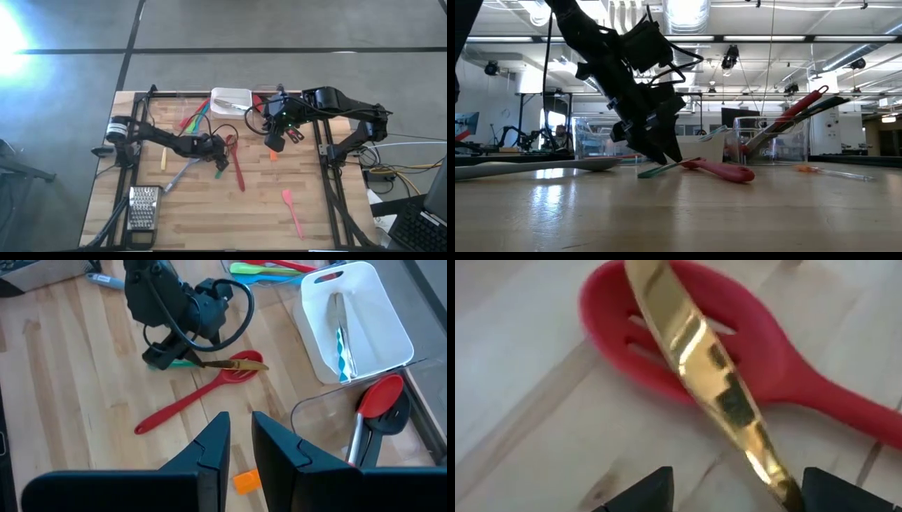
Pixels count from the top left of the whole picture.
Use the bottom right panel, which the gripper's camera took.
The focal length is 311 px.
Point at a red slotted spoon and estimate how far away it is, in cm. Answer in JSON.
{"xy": [834, 403], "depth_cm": 12.1}
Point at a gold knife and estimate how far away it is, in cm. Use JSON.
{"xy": [708, 364], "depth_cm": 11.0}
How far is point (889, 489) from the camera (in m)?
0.129
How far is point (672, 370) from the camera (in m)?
0.114
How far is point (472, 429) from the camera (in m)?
0.113
